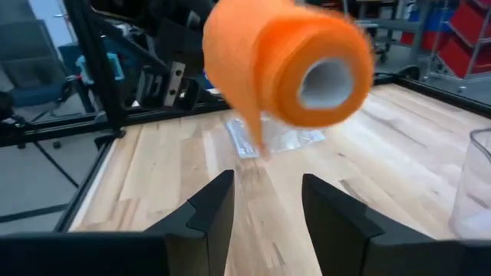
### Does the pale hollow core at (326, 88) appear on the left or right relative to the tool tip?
For the pale hollow core at (326, 88), it's right.

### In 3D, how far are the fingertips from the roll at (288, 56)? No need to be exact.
Around 6 cm, I'd say.

